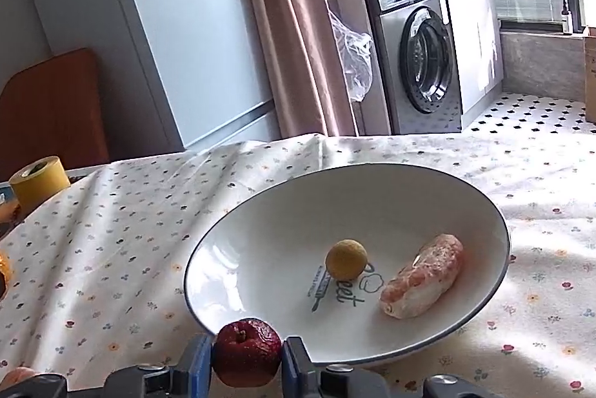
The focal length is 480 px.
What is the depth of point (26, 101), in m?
1.216
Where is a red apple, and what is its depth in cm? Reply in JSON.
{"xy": [248, 347], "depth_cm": 12.8}
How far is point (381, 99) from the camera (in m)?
1.611
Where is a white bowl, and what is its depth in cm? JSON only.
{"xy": [259, 260], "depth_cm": 34.7}
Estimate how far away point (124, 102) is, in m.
1.164
